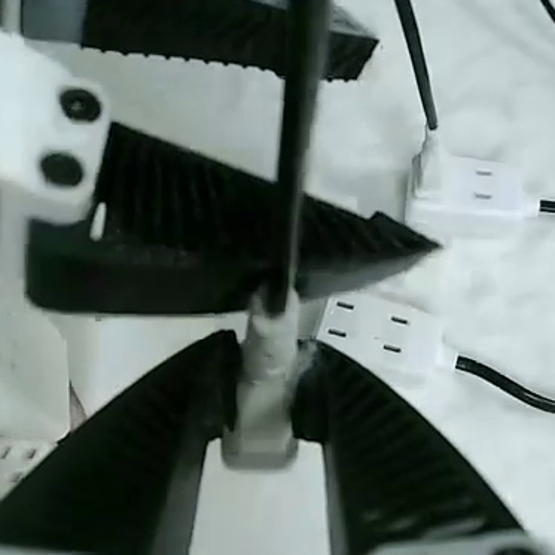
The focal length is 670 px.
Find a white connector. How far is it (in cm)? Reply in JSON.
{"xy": [459, 197], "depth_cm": 29.5}
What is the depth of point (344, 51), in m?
0.132
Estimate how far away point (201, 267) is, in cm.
10.1
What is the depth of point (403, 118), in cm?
32.4
